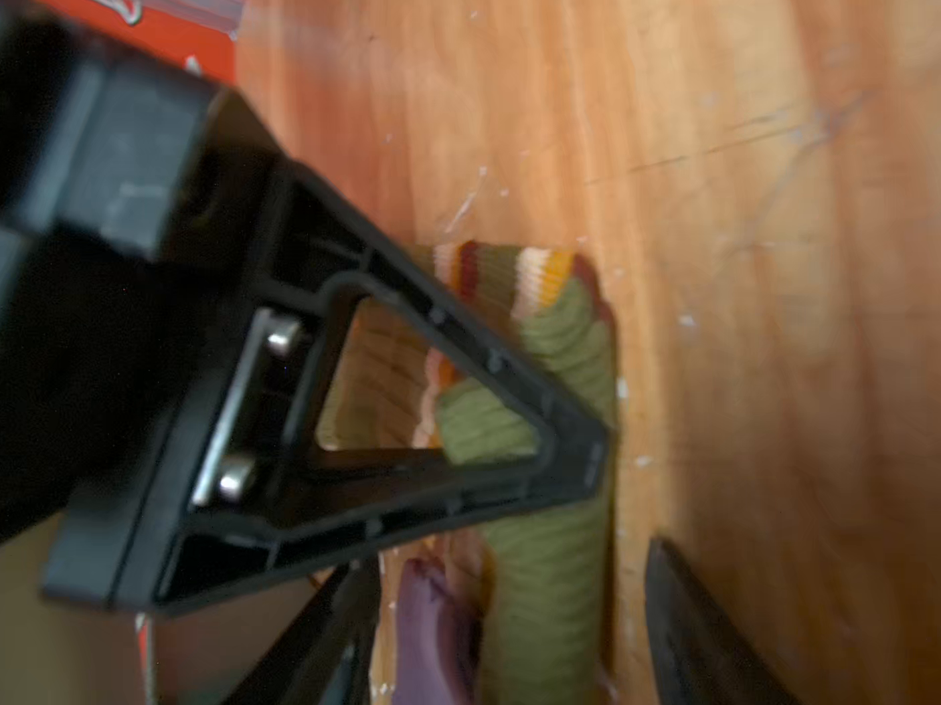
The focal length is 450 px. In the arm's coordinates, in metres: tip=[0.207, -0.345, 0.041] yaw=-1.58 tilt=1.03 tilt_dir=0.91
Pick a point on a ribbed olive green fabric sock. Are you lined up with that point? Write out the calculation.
Ribbed olive green fabric sock: pixel (551, 580)
Where the gripper would land if it went straight down: (531, 557)
Offset right in the picture ≈ 0.003 m
Offset up in the picture ≈ -0.004 m
Picture right, in the arm's axes = (cos(yaw), sin(yaw)) = (cos(-1.58), sin(-1.58)) = (-0.009, -1.000)
Picture up, in the arm's axes = (-sin(yaw), cos(yaw)) = (1.000, -0.009)
Move = offset right × picture right + offset up × picture up = 0.003 × (-0.009, -1.000) + (-0.004) × (1.000, -0.009) = (-0.004, -0.003) m
Target = tip + move = (0.207, -0.345) + (-0.004, -0.003) = (0.203, -0.348) m
Length of the move = √((-0.004)² + (-0.003)²) = 0.005 m
Lined up (within 0.02 m)? 0.005 < 0.02, so yes
